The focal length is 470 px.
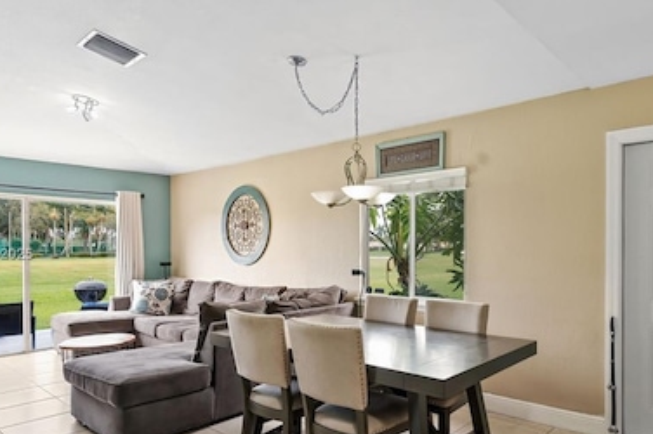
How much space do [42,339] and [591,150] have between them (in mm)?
6755

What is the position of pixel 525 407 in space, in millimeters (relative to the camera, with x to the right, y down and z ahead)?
(1553, 1482, 3425)

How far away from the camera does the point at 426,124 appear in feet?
14.1

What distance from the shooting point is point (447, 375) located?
200 cm

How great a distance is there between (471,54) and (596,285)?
71.9 inches

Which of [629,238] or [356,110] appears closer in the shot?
[629,238]

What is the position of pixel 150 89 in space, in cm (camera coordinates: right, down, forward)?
(-159, -115, 459)

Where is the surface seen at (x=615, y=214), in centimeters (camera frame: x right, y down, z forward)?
(198, -1, 305)

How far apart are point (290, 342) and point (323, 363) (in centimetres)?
25

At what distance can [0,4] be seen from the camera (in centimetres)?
335

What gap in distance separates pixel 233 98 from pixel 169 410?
9.04ft

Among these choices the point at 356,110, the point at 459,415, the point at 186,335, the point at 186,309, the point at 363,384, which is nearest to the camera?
the point at 363,384

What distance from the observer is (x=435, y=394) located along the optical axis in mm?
1954

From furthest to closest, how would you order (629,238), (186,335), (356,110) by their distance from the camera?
(186,335) → (356,110) → (629,238)

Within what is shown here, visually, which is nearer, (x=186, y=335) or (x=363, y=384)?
(x=363, y=384)

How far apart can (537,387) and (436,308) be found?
106 centimetres

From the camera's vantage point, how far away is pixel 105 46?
3.83m

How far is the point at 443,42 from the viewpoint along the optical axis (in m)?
3.19

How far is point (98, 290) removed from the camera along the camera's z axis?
684 centimetres

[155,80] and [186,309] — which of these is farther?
[186,309]

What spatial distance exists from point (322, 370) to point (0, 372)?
4.58 m

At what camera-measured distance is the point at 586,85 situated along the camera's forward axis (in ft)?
10.7

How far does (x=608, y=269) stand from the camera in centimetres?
305
